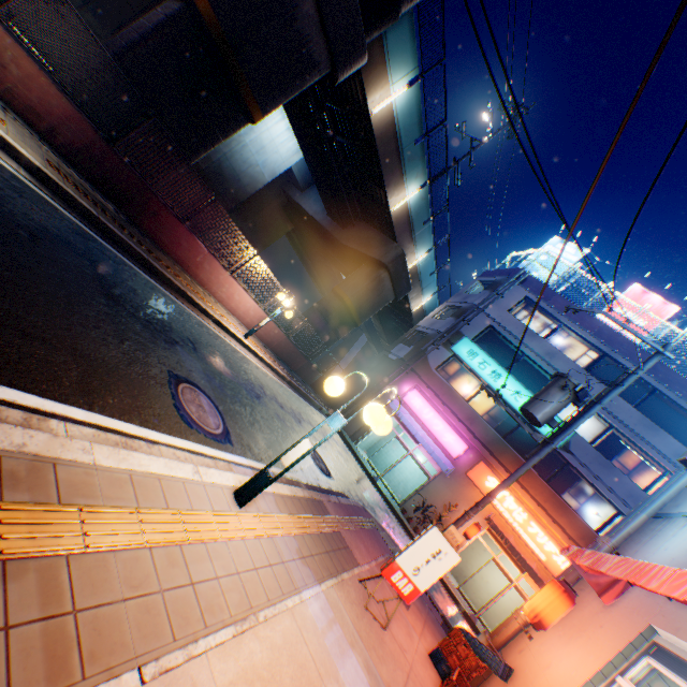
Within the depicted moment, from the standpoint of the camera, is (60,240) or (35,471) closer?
(35,471)

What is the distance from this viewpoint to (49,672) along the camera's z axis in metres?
1.67

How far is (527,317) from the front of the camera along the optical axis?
22.0 meters

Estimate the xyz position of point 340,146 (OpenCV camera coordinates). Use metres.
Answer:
(-0.14, -10.28, 17.92)

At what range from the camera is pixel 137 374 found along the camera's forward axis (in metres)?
4.74

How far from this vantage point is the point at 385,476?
2270cm

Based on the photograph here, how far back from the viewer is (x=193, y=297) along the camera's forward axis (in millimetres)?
9875

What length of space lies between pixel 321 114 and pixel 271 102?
6.38 meters

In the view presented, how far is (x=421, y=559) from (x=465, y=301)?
20.5 meters

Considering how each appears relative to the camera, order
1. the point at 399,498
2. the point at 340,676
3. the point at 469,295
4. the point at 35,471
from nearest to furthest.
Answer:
the point at 35,471 < the point at 340,676 < the point at 399,498 < the point at 469,295

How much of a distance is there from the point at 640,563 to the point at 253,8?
13829mm

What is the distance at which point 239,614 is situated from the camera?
3.02 meters

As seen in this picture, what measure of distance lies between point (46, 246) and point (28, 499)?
435 centimetres

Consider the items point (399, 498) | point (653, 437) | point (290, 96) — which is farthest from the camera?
point (399, 498)

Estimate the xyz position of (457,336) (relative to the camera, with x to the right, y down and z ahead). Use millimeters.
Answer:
(7332, -448, 22031)

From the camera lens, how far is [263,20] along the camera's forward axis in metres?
9.42

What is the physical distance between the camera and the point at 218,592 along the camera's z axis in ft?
9.78

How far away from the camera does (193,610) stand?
2631mm

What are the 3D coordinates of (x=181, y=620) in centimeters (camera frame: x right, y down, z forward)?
(-117, 200, 248)

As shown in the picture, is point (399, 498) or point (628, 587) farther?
point (399, 498)

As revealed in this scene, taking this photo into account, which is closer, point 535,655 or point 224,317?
point 535,655

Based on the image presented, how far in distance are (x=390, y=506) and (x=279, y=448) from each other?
11.4 metres

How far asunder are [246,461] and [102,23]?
19216 mm
